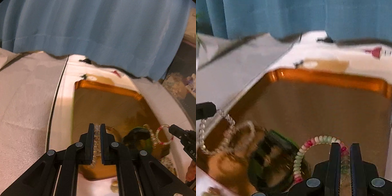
Taking the surface at (360, 114) as the reference, the surface at (253, 25) is farther away by three hundred eighty-seven millimetres.
The distance between the lens and the tray near (331, 77) is three hundred twenty-five millimetres.
Seen from the camera, the surface at (292, 157) lies at a depth of one hundred seventy-six millimetres.
The distance from the camera to the surface at (246, 156) is two hundred twenty-two millimetres.
The depth of the surface at (375, 79) is two hundred seventy-eight millimetres.
Relative to the camera, the surface at (249, 70) sits at a depth of four hundred fifty-five millimetres.
